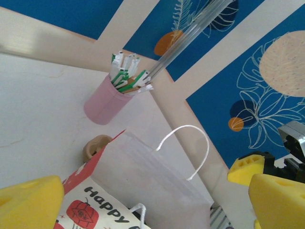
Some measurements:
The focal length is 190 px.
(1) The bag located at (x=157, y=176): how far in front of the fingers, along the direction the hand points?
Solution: Roughly 187 mm
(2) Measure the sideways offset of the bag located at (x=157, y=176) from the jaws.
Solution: 6 mm right
